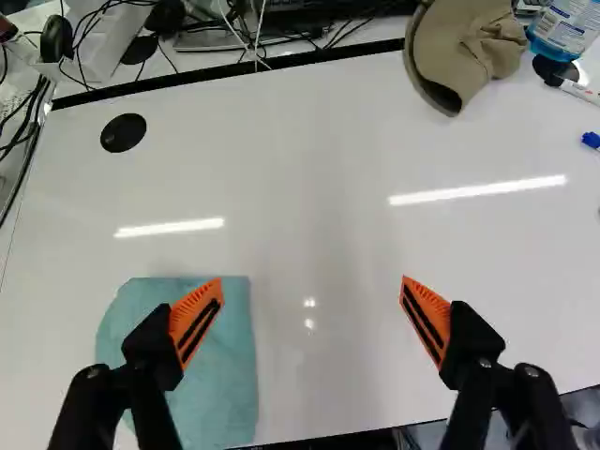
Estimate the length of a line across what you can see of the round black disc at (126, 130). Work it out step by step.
Physical size ≈ 9.3 cm
Edges: (100, 144), (146, 121)
Size in the image = √((146 - 100)² + (144 - 121)²) = 51 px
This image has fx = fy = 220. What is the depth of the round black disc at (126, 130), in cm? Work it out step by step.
Depth = focal length × physical size / size in the image = 220 × 9.3 / 51 = 40.1 cm
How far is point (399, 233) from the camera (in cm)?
32.6
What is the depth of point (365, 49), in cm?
43.9
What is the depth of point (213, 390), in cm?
26.7
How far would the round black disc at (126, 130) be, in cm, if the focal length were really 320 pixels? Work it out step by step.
Depth = focal length × physical size / size in the image = 320 × 9.3 / 51 = 58.4 cm
